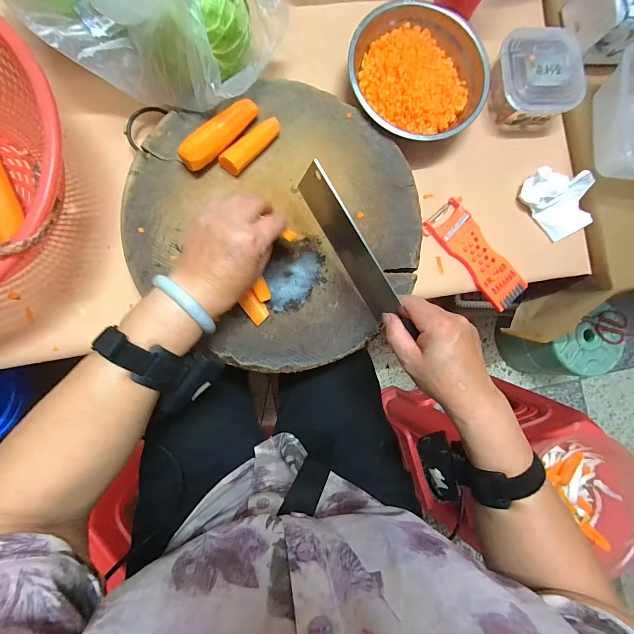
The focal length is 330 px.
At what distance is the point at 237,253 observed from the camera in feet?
0.966

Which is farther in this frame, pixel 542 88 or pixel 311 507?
pixel 542 88

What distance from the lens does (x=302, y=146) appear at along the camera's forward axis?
0.413m

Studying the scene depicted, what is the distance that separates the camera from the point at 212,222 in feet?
0.984

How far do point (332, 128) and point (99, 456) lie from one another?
430 millimetres

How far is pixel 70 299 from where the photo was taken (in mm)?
407

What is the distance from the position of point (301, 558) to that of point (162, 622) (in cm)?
8.5

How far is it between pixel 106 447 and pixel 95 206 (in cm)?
31.6

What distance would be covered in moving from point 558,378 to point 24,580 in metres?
1.575

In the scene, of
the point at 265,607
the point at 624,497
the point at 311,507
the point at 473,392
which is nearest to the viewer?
the point at 265,607

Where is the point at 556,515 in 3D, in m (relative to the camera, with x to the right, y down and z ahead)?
(0.215, 0.179, 0.294)

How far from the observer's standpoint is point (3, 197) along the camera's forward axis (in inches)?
15.07

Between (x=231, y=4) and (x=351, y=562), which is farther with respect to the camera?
(x=231, y=4)

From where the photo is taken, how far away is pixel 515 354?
1193 millimetres

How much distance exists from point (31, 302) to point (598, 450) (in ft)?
3.190

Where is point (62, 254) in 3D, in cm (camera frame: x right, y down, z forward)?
(-31.7, -7.8, 40.7)

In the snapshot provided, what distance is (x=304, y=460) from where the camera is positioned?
385 mm

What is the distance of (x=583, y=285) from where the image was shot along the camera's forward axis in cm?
50.7

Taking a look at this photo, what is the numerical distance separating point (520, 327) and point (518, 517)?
37.4cm

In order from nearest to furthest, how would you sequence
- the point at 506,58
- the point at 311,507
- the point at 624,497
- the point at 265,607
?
1. the point at 265,607
2. the point at 311,507
3. the point at 506,58
4. the point at 624,497

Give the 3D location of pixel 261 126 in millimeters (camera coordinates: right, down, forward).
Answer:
(-67, -228, 391)

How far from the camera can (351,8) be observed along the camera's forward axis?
46.5cm

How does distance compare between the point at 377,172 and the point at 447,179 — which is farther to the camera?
the point at 447,179
